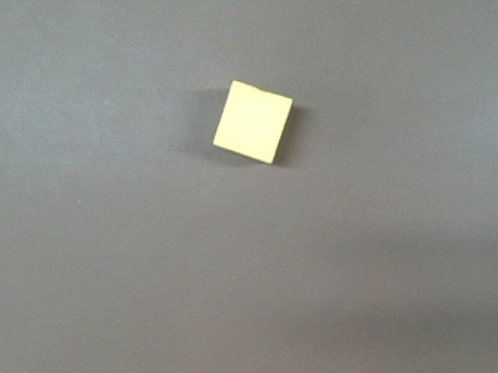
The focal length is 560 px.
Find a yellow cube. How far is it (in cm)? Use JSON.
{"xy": [256, 115], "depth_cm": 53.0}
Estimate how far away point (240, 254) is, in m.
0.612
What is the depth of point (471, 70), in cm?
58.4
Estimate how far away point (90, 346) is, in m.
0.625
